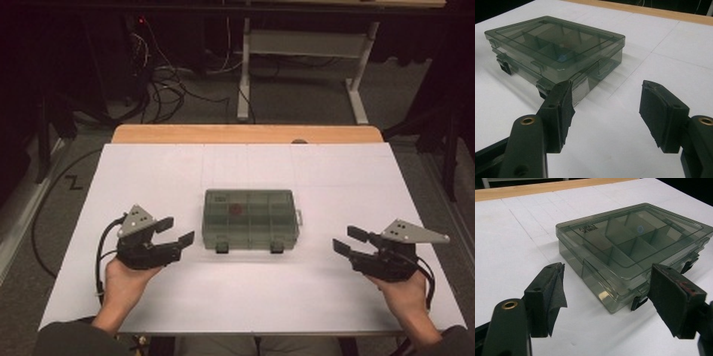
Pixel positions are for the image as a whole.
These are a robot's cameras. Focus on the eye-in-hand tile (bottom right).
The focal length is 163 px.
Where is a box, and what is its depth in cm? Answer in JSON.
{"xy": [634, 248], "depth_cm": 25.1}
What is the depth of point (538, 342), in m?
0.157
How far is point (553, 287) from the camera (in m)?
0.085
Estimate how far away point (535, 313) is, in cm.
7.1
